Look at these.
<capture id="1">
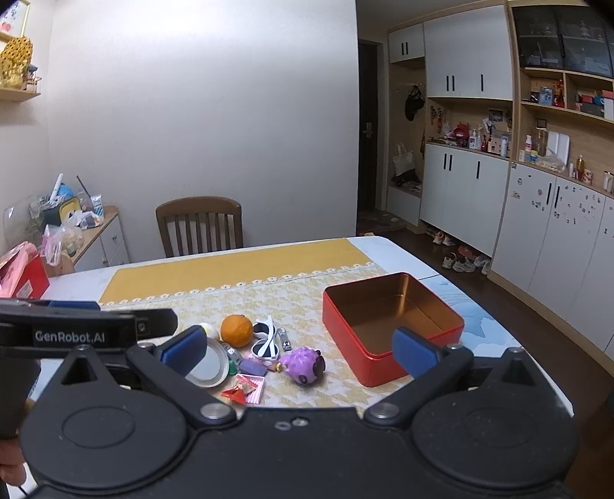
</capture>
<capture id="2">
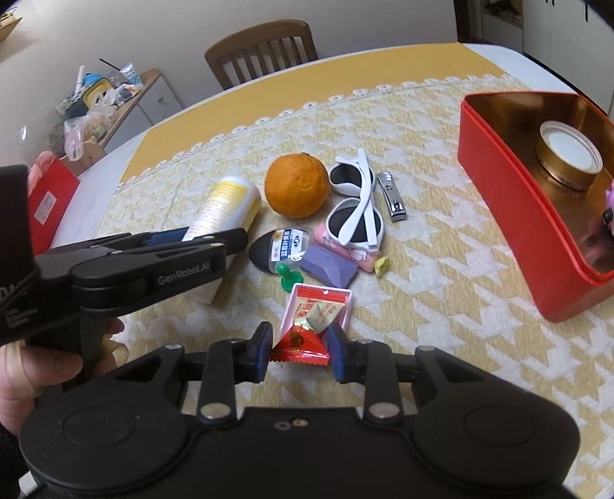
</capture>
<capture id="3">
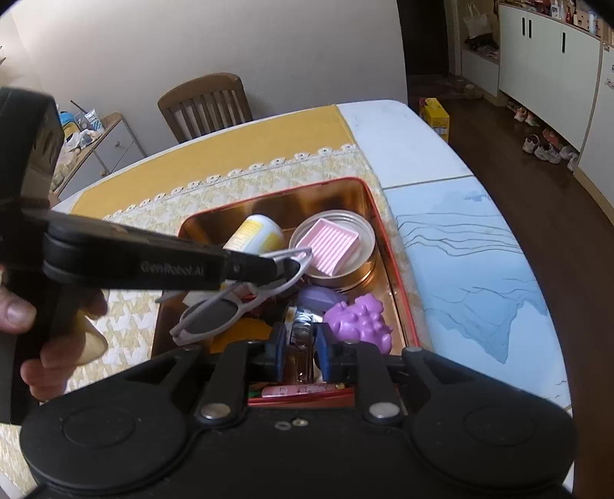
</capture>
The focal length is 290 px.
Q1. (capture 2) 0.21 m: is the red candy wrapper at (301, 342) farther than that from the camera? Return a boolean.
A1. false

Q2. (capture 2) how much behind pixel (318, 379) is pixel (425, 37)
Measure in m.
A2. 0.68 m.

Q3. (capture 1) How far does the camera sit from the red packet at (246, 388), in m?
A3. The red packet at (246, 388) sits about 0.36 m away.

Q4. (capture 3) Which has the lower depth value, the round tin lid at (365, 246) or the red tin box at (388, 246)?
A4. Closer: the red tin box

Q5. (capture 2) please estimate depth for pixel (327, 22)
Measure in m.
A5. Close to 0.82 m.

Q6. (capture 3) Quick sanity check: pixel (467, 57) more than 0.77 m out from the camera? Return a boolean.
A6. true

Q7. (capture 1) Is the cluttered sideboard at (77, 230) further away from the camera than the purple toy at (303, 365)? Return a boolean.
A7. true

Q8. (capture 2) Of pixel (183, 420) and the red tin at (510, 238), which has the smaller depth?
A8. pixel (183, 420)

